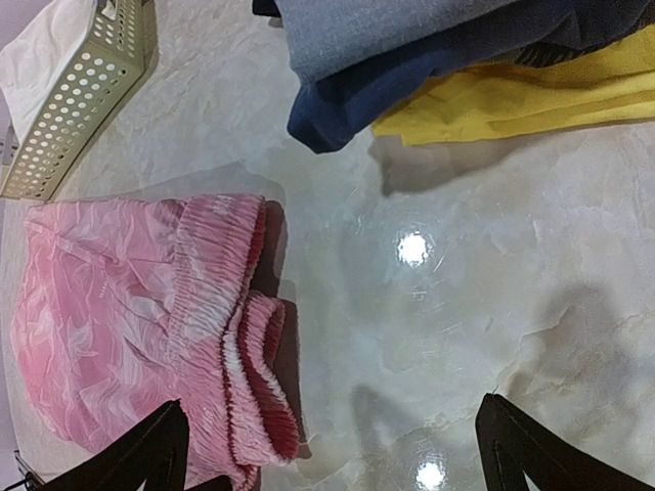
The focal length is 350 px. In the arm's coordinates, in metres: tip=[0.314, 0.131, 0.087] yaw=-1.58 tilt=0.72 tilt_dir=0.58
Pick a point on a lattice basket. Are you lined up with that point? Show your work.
Lattice basket: at (105, 67)
Where the gripper would land if lowered vertically: (403, 370)
Error right in the image ~ -0.261 m
Error up in the image ~ 0.261 m
Image right, in the arm's axes = (cos(yaw), sin(yaw)) = (cos(-1.58), sin(-1.58)) = (-0.009, -1.000)
Image up, in the arm's axes = (-sin(yaw), cos(yaw)) = (1.000, -0.009)
Move = error right * image right + error up * image up = -0.261 * (-0.009, -1.000) + 0.261 * (1.000, -0.009) = (0.263, 0.259) m
Goal = tip + move = (0.314, 0.131) + (0.263, 0.259) = (0.577, 0.390) m
Distance to move = sqrt(0.263**2 + 0.259**2) = 0.369 m
Lined up (within 0.02 m)? 0.369 >= 0.02, so no
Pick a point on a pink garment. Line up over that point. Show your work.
Pink garment: at (139, 314)
Where the gripper would land if lowered vertically: (403, 370)
Error right in the image ~ -0.196 m
Error up in the image ~ 0.023 m
Image right, in the arm's axes = (cos(yaw), sin(yaw)) = (cos(-1.58), sin(-1.58)) = (-0.009, -1.000)
Image up, in the arm's axes = (-sin(yaw), cos(yaw)) = (1.000, -0.009)
Move = error right * image right + error up * image up = -0.196 * (-0.009, -1.000) + 0.023 * (1.000, -0.009) = (0.025, 0.196) m
Goal = tip + move = (0.314, 0.131) + (0.025, 0.196) = (0.339, 0.327) m
Distance to move = sqrt(0.025**2 + 0.196**2) = 0.198 m
Lined up to begin with (within 0.02 m)? 0.198 >= 0.02, so no
